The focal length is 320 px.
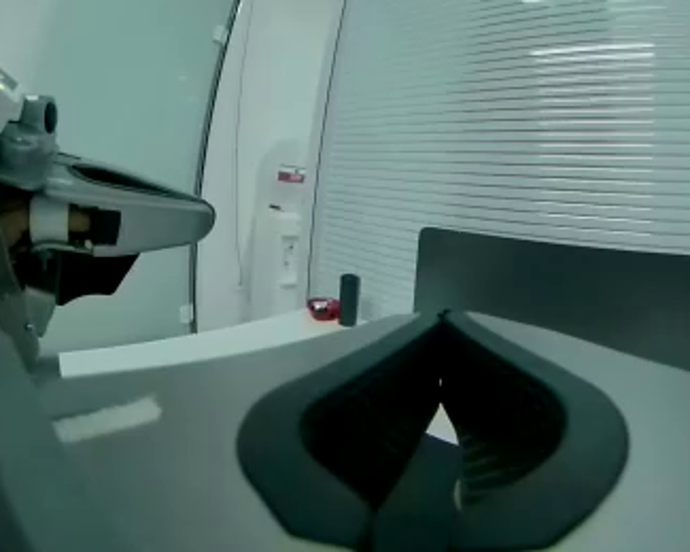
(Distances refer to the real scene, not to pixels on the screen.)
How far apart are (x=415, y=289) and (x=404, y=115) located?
1.272 ft

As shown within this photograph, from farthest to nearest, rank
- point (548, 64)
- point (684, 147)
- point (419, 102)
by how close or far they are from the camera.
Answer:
point (419, 102) > point (548, 64) > point (684, 147)

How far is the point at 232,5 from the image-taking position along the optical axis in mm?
1299

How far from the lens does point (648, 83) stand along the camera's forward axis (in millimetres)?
298

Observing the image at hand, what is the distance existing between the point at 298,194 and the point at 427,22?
148.0 centimetres

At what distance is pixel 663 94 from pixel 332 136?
780 millimetres

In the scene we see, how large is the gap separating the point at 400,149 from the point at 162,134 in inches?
50.01

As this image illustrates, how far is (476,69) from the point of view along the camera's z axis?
51.1cm

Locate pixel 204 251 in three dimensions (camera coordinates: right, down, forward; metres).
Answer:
(-0.832, -0.110, 1.989)

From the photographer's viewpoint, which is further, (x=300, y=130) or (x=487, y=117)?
(x=300, y=130)

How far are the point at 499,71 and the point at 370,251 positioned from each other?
1.655ft

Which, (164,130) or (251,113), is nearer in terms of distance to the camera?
(164,130)

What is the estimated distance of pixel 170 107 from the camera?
137.0 centimetres

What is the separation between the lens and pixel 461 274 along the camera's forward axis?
0.58 m

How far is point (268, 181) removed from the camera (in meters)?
2.03

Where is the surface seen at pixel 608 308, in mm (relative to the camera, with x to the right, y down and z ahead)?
(393, 83, 412)

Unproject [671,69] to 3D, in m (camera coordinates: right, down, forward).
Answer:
(0.512, -0.291, 0.261)

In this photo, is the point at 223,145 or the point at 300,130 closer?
the point at 223,145

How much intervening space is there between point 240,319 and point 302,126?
1347 mm

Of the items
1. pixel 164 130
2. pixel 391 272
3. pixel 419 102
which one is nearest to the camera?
pixel 419 102

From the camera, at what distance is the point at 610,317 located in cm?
41.2

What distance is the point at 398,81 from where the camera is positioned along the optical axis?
654 mm

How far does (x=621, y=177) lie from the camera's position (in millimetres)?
375
